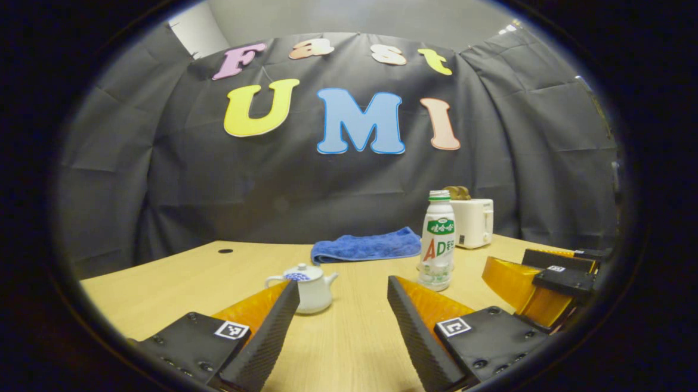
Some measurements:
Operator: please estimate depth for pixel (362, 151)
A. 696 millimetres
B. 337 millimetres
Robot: A
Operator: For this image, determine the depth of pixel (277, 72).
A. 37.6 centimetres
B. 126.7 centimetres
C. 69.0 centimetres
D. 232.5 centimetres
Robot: C
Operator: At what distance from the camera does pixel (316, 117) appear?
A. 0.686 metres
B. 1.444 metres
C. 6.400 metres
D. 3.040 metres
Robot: A
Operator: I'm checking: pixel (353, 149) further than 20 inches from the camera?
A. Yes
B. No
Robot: A
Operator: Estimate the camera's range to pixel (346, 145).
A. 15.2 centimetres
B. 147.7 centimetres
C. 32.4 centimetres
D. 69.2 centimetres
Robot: D
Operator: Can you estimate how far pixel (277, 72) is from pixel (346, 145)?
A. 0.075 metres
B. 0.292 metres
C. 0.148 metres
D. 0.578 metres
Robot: D
